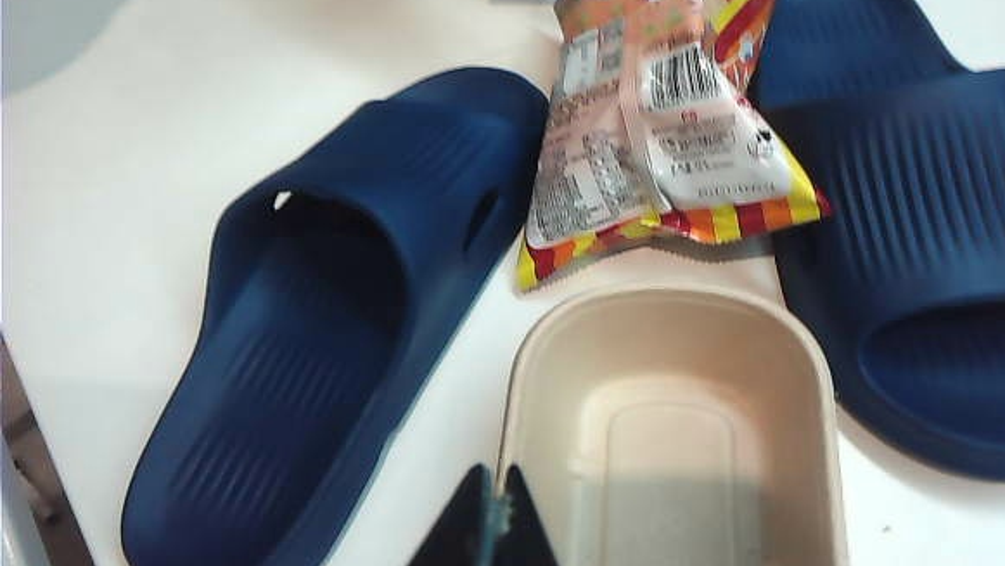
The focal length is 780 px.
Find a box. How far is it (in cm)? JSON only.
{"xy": [677, 461], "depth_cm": 31.3}
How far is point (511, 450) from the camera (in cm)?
27.7
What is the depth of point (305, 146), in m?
0.452
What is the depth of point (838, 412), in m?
0.318
